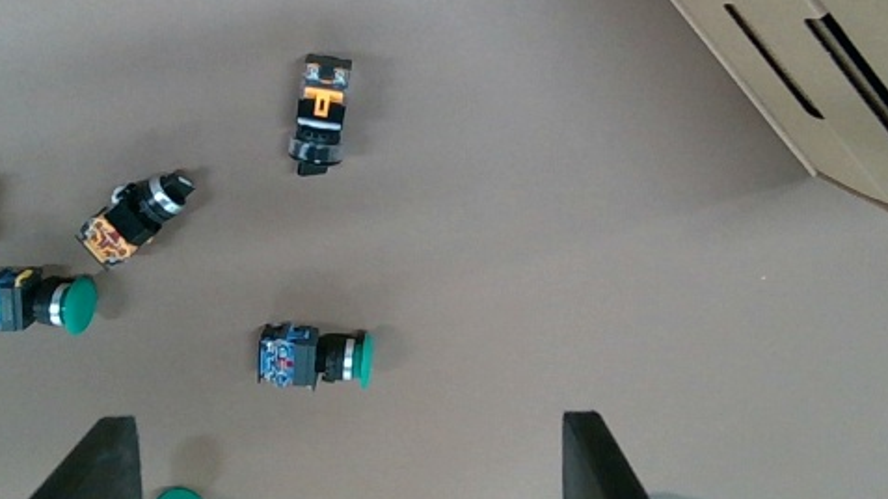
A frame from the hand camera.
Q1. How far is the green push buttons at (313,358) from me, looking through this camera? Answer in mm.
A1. 499 millimeters.

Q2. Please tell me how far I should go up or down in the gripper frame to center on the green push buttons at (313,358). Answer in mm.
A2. 114 millimeters down.

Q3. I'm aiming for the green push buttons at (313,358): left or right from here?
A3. Left.

